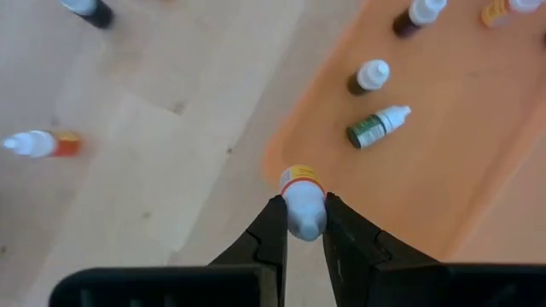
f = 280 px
Input: Let me know the depth of the dark upright bottle at x=371, y=75. Report lengths in mm.
Output: I'd estimate 198 millimetres.
Input: Are the camera and the surface at x=153, y=71 separated by more than 460 millimetres?
Output: no
Input: what is distance of the surface at x=256, y=42 to the camera
Report lengths in mm.
Output: Its depth is about 216 millimetres.
Input: Estimate the distance between the camera and the surface at x=281, y=123. Report lengths in mm.
Output: Looks like 220 millimetres.
